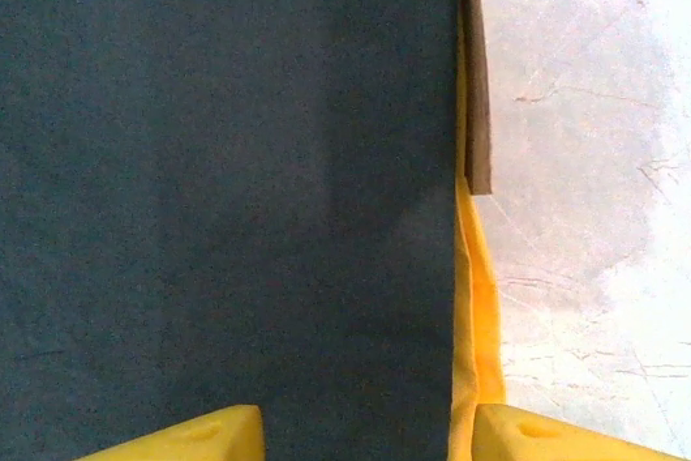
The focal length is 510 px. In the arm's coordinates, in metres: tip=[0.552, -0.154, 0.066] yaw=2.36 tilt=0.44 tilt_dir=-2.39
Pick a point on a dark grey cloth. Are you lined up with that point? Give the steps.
Dark grey cloth: at (204, 112)
Spot straight below the gripper: (367, 429)
Gap right in the picture: about -0.028 m
Gap up in the picture: about 0.058 m
Picture right, in the arm's axes = (cos(yaw), sin(yaw)) = (cos(2.36), sin(2.36)) = (-0.710, 0.704)
Picture up, in the arm's axes = (-sin(yaw), cos(yaw)) = (-0.704, -0.710)
Move = gap right * picture right + gap up * picture up = -0.028 * (-0.710, 0.704) + 0.058 * (-0.704, -0.710) = (-0.021, -0.061) m
New position = tip + move = (0.552, -0.154) + (-0.021, -0.061) = (0.531, -0.215) m
Distance to move = sqrt((-0.021)^2 + (-0.061)^2) = 0.065 m
Lined up (within 0.02 m)? 0.065 >= 0.02, so no
